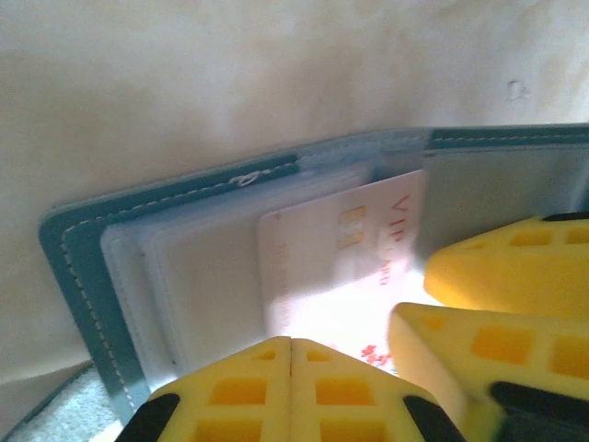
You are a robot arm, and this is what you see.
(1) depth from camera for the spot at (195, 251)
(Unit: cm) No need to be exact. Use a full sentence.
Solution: In camera coordinates, the spot at (195, 251) has a depth of 8 centimetres.
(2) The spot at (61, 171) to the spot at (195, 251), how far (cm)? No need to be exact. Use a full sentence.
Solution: A straight line from the spot at (61, 171) to the spot at (195, 251) would be 3 centimetres long.
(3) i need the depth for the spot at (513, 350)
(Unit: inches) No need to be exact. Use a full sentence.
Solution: From the lens, the spot at (513, 350) is about 3 inches away.
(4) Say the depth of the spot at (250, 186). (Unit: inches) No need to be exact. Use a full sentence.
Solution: The spot at (250, 186) lies at roughly 3 inches from the camera.
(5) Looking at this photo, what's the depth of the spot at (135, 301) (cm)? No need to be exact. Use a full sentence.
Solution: The spot at (135, 301) lies at roughly 8 centimetres from the camera.
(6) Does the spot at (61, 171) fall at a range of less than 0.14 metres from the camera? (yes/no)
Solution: Yes.
